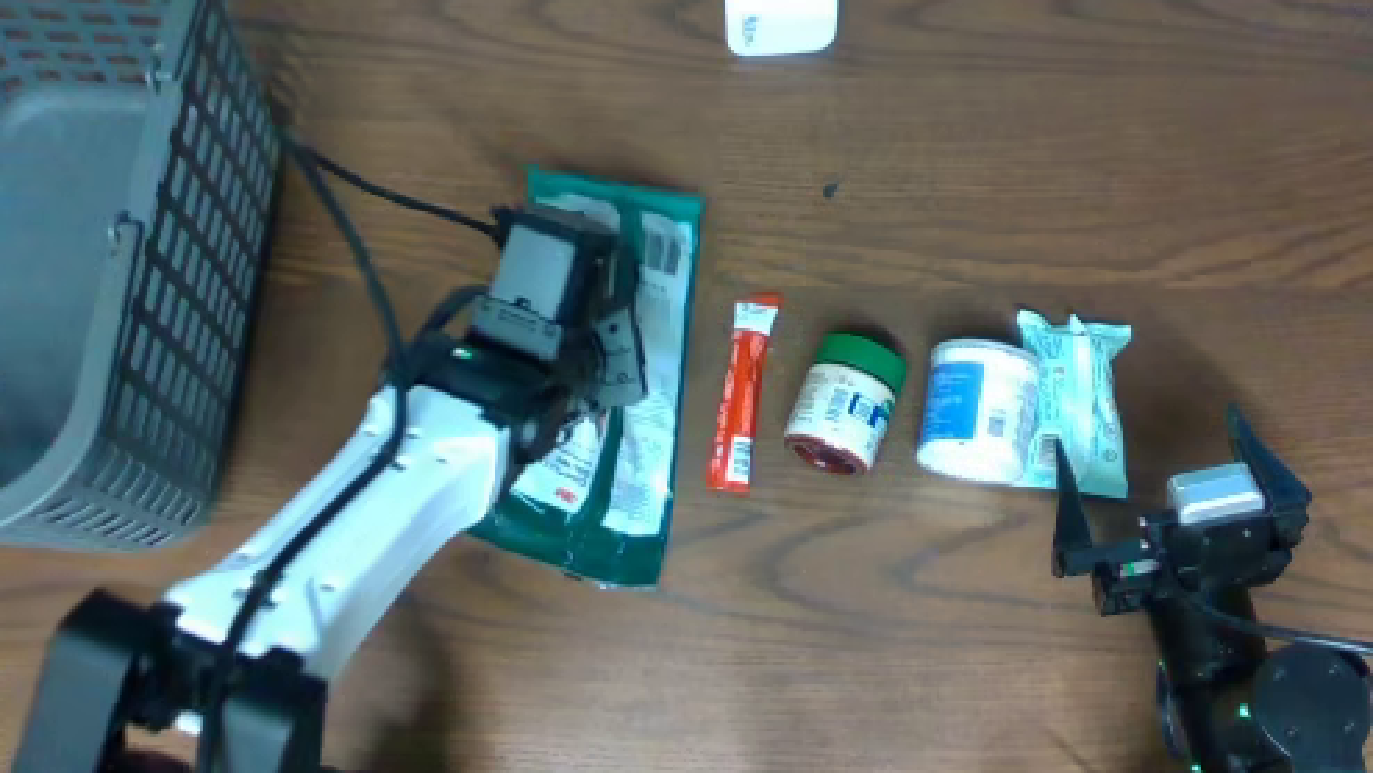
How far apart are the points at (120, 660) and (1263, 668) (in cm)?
49.2
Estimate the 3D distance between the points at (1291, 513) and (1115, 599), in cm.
10.8
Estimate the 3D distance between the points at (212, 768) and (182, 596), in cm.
6.5
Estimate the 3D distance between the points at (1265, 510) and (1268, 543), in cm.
3.6
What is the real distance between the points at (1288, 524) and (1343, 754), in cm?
16.0
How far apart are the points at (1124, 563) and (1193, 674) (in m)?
0.067
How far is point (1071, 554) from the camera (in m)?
0.706
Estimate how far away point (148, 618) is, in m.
0.437
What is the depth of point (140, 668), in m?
0.459
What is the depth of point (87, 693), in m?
0.424
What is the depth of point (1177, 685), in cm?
69.3
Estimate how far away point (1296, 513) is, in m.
0.711
